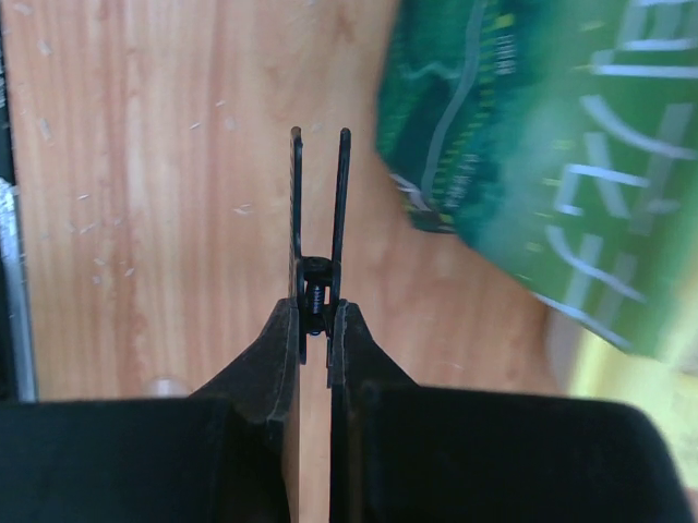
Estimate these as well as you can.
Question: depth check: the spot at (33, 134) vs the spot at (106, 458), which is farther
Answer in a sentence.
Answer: Checking the spot at (33, 134) against the spot at (106, 458), the farther from the camera turns out to be the spot at (33, 134).

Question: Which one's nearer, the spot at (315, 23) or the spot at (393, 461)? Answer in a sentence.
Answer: Weighing the spot at (315, 23) against the spot at (393, 461) for camera distance, the nearer is the spot at (393, 461).

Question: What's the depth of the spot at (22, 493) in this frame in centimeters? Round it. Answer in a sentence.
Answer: The camera is separated from the spot at (22, 493) by 3 cm.

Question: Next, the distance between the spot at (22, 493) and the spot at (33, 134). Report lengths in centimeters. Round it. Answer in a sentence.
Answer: The 3D distance between the spot at (22, 493) and the spot at (33, 134) comes to 32 cm.

